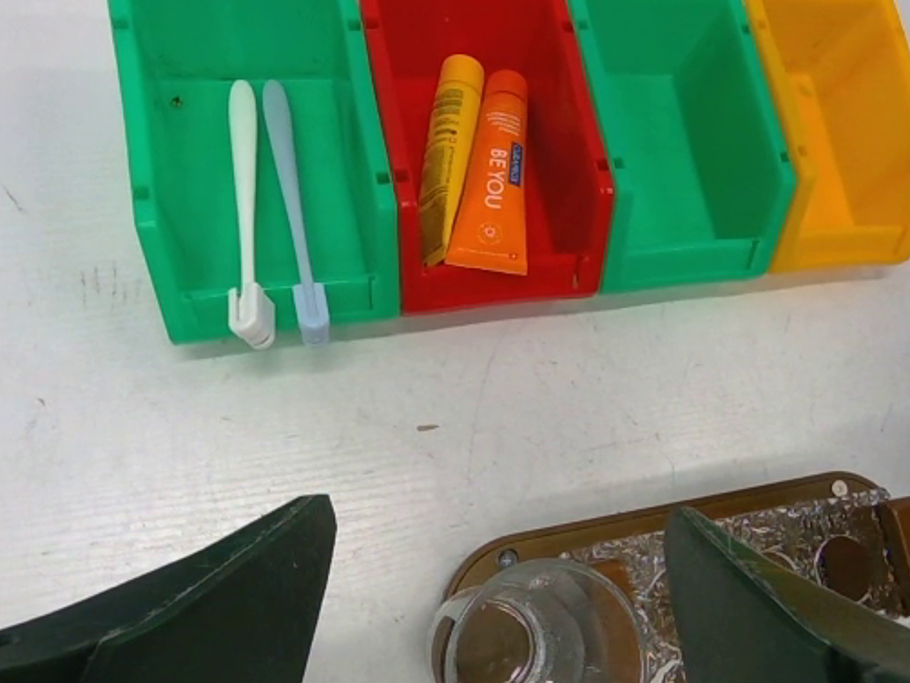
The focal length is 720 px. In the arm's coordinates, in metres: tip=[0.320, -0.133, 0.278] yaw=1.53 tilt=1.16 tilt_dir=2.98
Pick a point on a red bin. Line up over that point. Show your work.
Red bin: at (521, 33)
Where the gripper would land: (387, 579)
Offset right in the picture ≈ 0.054 m
Offset up in the picture ≈ 0.322 m
Picture right, in the arm's axes = (cos(yaw), sin(yaw)) = (cos(1.53), sin(1.53)) = (0.041, 0.999)
Picture up, in the arm's axes = (-sin(yaw), cos(yaw)) = (-0.999, 0.041)
Move = offset right × picture right + offset up × picture up = 0.054 × (0.041, 0.999) + 0.322 × (-0.999, 0.041) = (-0.319, 0.067) m
New position = tip + move = (0.320, -0.133) + (-0.319, 0.067) = (0.001, -0.066) m
Distance to move = √((-0.319)² + 0.067²) = 0.326 m
Lined up before moving (within 0.02 m)? 0.326 ≥ 0.02, so no
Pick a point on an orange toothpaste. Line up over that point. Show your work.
Orange toothpaste: at (490, 238)
Where the gripper would land: (387, 579)
Offset right in the picture ≈ 0.041 m
Offset up in the picture ≈ 0.188 m
Picture right, in the arm's axes = (cos(yaw), sin(yaw)) = (cos(1.53), sin(1.53)) = (0.041, 0.999)
Picture up, in the arm's axes = (-sin(yaw), cos(yaw)) = (-0.999, 0.041)
Move = offset right × picture right + offset up × picture up = 0.041 × (0.041, 0.999) + 0.188 × (-0.999, 0.041) = (-0.186, 0.049) m
New position = tip + move = (0.320, -0.133) + (-0.186, 0.049) = (0.134, -0.084) m
Distance to move = √((-0.186)² + 0.049²) = 0.192 m
Lined up before moving (within 0.02 m)? 0.192 ≥ 0.02, so no
